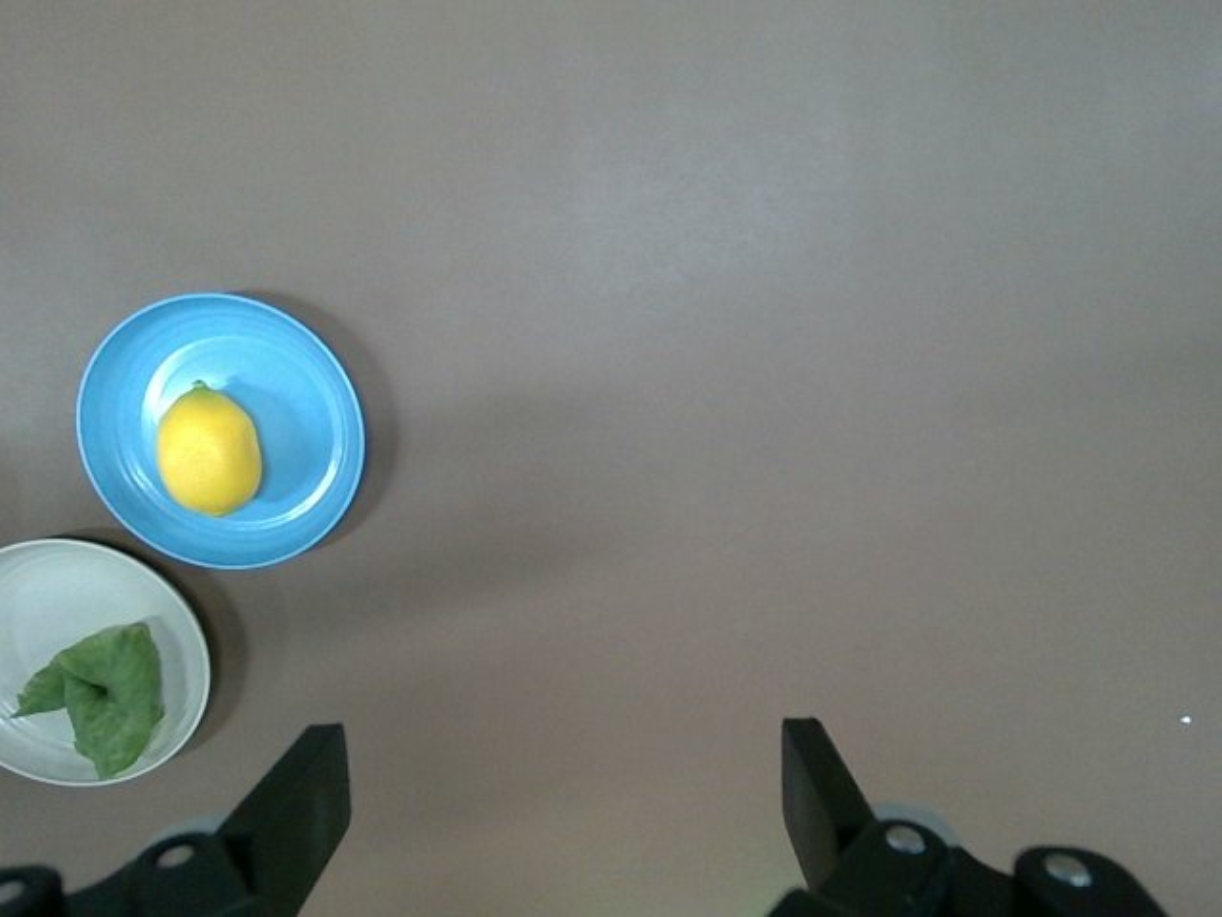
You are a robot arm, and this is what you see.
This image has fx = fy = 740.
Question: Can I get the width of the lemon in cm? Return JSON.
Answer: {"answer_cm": 7.6}

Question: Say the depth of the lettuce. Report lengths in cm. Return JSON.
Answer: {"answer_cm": 55.1}

